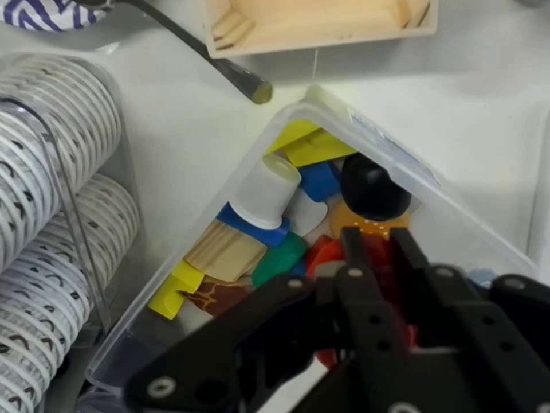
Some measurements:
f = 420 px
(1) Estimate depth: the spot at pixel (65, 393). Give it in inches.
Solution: about 16 inches
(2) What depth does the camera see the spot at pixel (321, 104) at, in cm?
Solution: about 29 centimeters
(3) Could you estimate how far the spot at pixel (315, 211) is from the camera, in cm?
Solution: about 38 centimeters
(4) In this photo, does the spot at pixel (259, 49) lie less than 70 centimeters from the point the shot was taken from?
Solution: yes
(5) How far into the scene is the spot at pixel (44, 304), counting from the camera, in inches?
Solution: about 11 inches
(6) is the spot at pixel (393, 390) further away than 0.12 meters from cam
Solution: no
